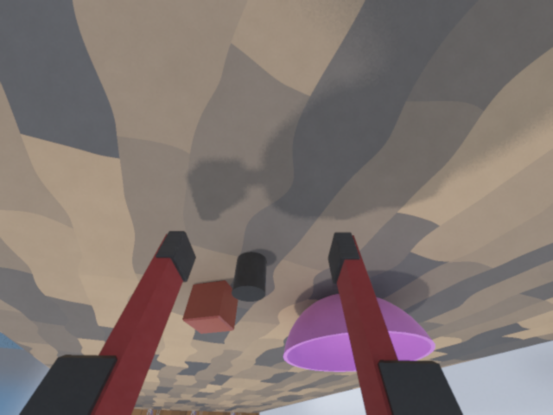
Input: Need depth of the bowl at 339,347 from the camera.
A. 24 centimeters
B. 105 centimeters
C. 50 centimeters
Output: A
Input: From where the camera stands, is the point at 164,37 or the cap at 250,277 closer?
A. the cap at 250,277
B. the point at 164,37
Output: B
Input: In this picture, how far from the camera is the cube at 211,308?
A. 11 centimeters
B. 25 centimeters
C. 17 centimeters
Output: C
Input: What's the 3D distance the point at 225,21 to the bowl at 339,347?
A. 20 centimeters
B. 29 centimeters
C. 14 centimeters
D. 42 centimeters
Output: B
